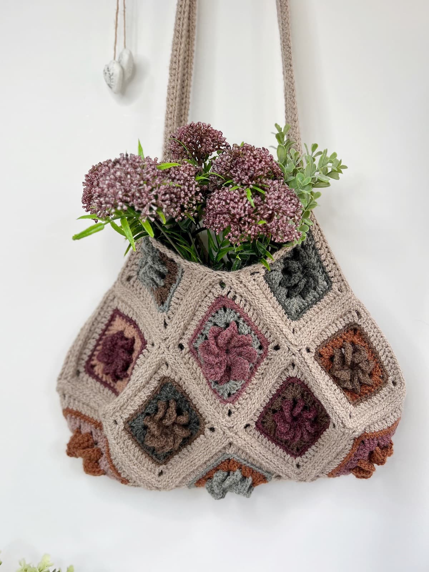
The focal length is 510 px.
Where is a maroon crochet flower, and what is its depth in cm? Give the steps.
Location: (227, 354)
Opposite edges: (227, 381), (231, 322)
Apparent span = √((231 - 227)² + (381 - 322)²) = 59 px
Actual span ≈ 6.7 cm
Depth = focal length · actual span / apparent span = 510 · 6.7 / 59 = 57.9 cm
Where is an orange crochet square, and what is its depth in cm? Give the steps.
Location: (357, 344)
Opposite edges: (334, 334), (374, 393)
Apparent span = √((374 - 334)² + (393 - 334)²) = 71 px
Actual span ≈ 8.6 cm
Depth = focal length · actual span / apparent span = 510 · 8.6 / 71 = 61.8 cm
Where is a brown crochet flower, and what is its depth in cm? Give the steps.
Location: (351, 366)
Opposite edges: (344, 341), (359, 391)
Apparent span = √((359 - 344)² + (391 - 341)²) = 52 px
Actual span ≈ 6.2 cm
Depth = focal length · actual span / apparent span = 510 · 6.2 / 52 = 60.8 cm
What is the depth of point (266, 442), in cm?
61.7
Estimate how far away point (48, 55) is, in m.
0.676
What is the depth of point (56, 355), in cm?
68.7
